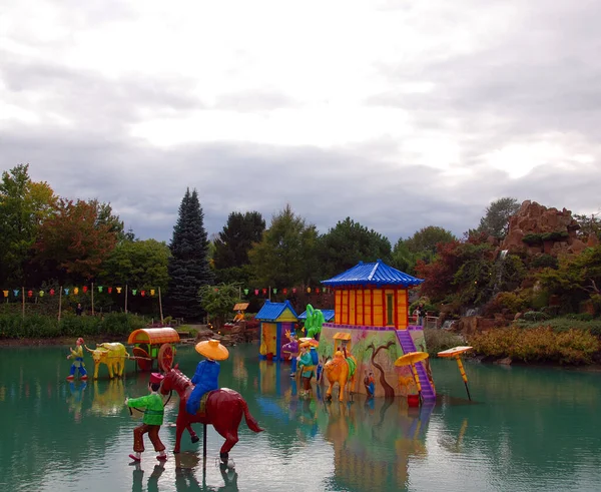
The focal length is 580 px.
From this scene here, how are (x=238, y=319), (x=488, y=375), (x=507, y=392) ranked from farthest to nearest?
(x=238, y=319), (x=488, y=375), (x=507, y=392)

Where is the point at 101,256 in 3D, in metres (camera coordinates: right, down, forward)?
(-12.68, 0.64, 37.06)

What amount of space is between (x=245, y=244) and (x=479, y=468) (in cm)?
4473

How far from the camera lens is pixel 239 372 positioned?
21922mm

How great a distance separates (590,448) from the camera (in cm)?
1161

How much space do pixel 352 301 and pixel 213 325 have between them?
20.4m

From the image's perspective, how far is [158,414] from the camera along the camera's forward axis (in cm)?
970

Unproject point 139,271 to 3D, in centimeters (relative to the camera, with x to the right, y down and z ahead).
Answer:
(-1036, 161, 3747)

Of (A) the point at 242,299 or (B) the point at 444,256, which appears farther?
(A) the point at 242,299

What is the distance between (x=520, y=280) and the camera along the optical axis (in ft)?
110

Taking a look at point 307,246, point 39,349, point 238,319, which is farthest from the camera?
point 307,246

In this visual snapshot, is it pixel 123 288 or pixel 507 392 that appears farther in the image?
pixel 123 288

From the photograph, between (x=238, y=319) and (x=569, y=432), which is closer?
(x=569, y=432)

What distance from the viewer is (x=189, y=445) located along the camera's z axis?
11203 millimetres

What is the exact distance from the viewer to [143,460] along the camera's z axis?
10.2 metres

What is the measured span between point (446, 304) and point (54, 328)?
22.4 meters

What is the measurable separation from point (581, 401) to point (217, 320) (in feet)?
79.5

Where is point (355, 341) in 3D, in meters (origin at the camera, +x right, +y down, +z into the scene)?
(1.62, 2.83, 17.27)

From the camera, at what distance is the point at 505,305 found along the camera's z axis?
30.9 metres

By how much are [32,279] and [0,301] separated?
3.40 meters

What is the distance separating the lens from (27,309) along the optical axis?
33750 mm

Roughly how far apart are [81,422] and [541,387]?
14.0 m

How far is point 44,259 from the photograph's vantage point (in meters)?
36.7
